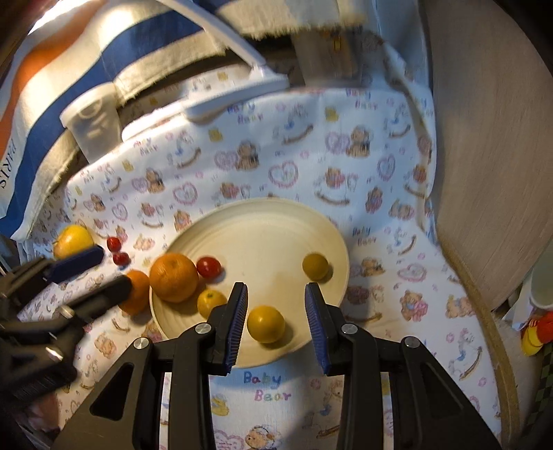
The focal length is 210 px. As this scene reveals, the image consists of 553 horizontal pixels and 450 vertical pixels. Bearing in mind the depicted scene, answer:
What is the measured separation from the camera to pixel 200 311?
0.161 meters

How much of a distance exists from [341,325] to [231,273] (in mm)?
153

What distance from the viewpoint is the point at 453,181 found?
0.177 meters

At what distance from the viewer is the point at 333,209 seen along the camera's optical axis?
24.6 centimetres

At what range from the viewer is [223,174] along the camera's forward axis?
24.9 centimetres

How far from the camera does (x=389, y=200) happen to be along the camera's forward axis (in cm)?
25.0

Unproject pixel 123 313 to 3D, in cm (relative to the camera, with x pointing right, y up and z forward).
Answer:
(-18.6, -9.7, 19.5)

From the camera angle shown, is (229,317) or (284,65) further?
(284,65)

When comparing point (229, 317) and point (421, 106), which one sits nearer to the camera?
point (229, 317)

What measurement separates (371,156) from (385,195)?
0.055 meters

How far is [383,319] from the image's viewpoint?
0.531ft

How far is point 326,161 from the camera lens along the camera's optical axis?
0.231 metres

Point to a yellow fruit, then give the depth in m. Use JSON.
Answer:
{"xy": [265, 324], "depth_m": 0.144}

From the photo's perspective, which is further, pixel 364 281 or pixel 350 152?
pixel 350 152

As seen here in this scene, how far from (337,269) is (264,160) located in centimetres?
14.9

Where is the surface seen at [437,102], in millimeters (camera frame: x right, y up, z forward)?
(191, 156, 161)

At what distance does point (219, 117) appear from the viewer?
202mm

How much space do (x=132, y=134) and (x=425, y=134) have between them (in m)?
0.394
